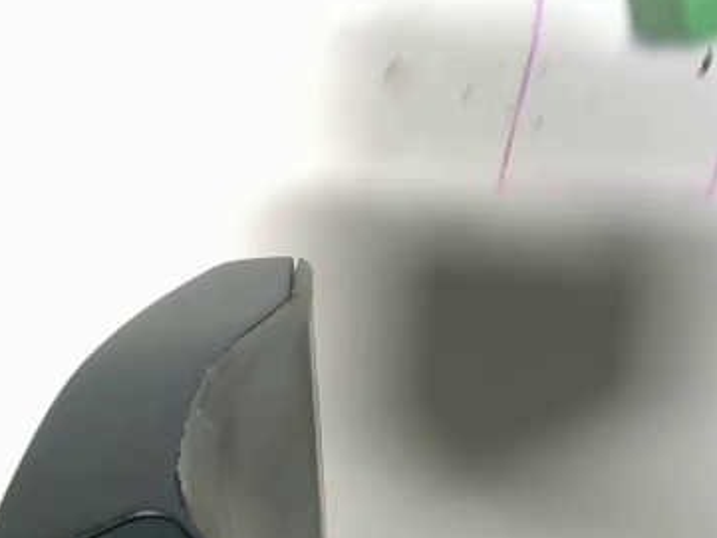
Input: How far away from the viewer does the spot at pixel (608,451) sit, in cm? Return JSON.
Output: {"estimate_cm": 27.2}
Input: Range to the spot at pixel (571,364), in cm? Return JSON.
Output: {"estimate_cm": 26.0}
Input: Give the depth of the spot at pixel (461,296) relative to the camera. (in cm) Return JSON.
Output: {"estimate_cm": 25.1}
